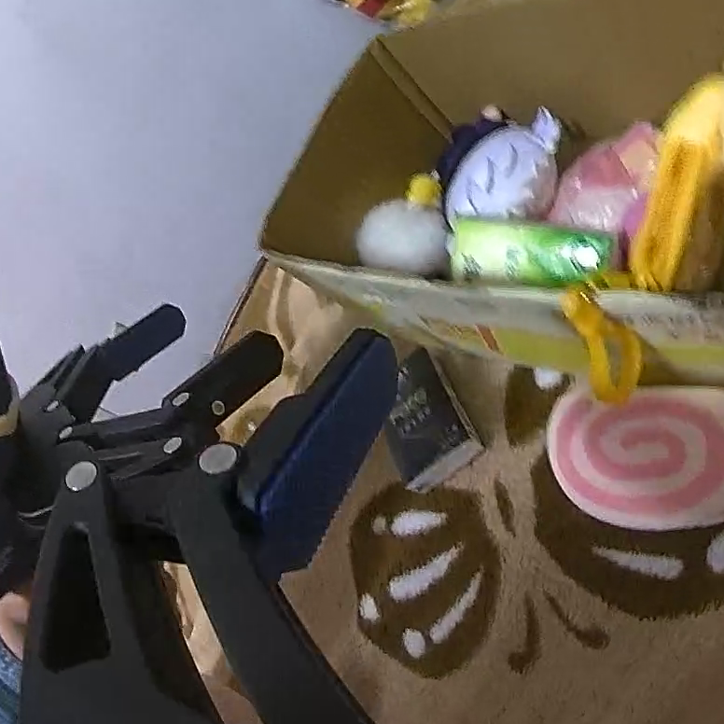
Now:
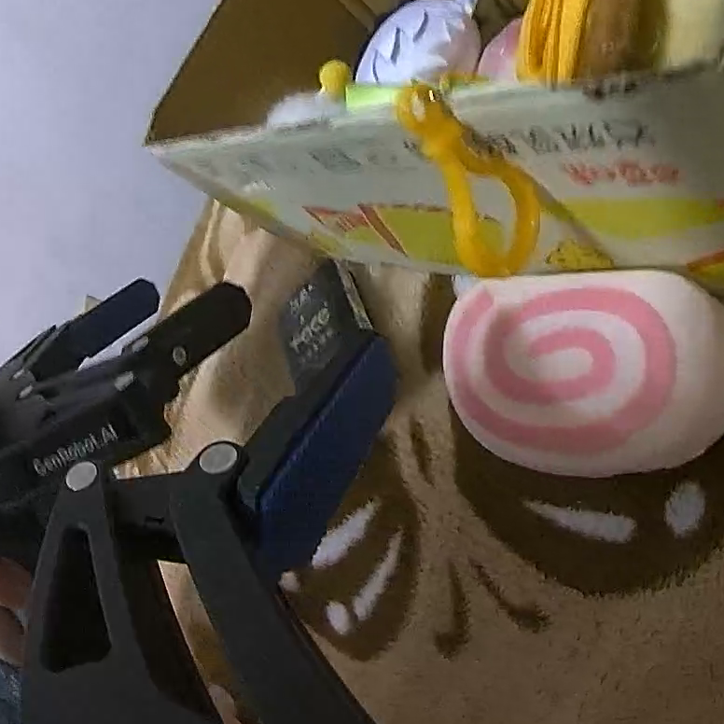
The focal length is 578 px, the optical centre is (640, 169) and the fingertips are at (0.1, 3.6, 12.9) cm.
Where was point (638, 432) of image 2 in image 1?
[699, 501]
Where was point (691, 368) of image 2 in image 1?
out of view
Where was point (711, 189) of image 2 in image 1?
out of view
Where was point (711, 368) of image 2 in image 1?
out of view
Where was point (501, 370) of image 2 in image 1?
[597, 455]
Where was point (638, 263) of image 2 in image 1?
[702, 381]
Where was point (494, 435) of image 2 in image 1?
[591, 502]
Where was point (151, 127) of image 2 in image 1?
[265, 231]
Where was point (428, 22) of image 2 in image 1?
[518, 158]
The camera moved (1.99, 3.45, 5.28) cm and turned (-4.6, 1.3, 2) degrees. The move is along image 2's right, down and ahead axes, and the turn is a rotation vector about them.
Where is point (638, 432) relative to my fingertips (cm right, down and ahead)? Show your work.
Same point in image 1: (699, 501)
Lens distortion: too large to triangulate
Depth ≈ 12.1 cm
Right of the camera ≈ 0.0 cm
Down from the camera ≈ 6.0 cm
From the fingertips = (right, down, depth) − fingertips = (0.0, 6.0, 12.1) − (0.1, 3.6, 12.9) = (-0.1, 2.4, -0.8) cm
Between the fingers? no
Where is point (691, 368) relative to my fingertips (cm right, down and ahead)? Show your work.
Same point in image 1: out of view, so can't triangulate
Depth ≈ 12.3 cm
Right of the camera ≈ 1.1 cm
Down from the camera ≈ 4.5 cm
From the fingertips = (right, down, depth) − fingertips = (1.1, 4.5, 12.3) − (0.1, 3.6, 12.9) = (1.0, 0.9, -0.6) cm
Between the fingers? yes
